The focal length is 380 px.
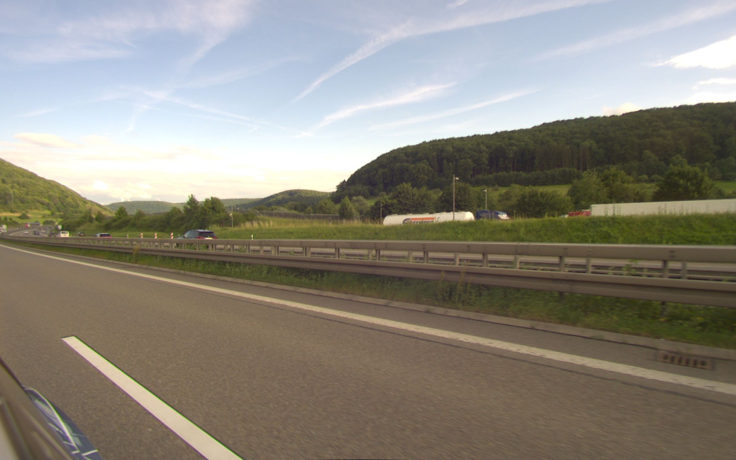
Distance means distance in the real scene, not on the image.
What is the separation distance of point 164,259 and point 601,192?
58.6 meters

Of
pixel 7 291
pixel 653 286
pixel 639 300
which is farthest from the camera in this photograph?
pixel 7 291

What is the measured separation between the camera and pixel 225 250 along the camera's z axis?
1360cm

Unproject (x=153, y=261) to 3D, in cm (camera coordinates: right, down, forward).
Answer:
(-930, 141, 1699)

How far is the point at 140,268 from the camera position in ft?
54.6

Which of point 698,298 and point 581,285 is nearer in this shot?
point 698,298

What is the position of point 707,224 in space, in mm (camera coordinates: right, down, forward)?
(18827, -256, 20876)

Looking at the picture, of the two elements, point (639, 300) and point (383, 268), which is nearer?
point (639, 300)

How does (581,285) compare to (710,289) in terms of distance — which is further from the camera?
(581,285)

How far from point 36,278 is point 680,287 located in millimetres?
17385

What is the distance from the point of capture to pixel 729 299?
471 centimetres

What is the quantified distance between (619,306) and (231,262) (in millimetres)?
10967

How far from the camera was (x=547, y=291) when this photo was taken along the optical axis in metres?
6.47

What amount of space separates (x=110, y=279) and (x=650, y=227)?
2717 centimetres

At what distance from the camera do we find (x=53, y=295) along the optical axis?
9209 millimetres

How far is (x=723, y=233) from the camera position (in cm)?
1981

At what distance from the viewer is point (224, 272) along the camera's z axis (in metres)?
12.4

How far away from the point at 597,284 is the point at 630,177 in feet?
217

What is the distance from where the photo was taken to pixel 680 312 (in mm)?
5399

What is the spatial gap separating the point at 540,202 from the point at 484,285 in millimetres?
60592

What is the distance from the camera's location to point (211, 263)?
46.3 ft

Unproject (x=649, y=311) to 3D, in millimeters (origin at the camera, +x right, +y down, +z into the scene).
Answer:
(4132, 1163, 5497)

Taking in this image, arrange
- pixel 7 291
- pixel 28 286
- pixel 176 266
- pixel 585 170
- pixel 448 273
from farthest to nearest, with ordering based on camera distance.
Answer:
pixel 585 170
pixel 176 266
pixel 28 286
pixel 7 291
pixel 448 273
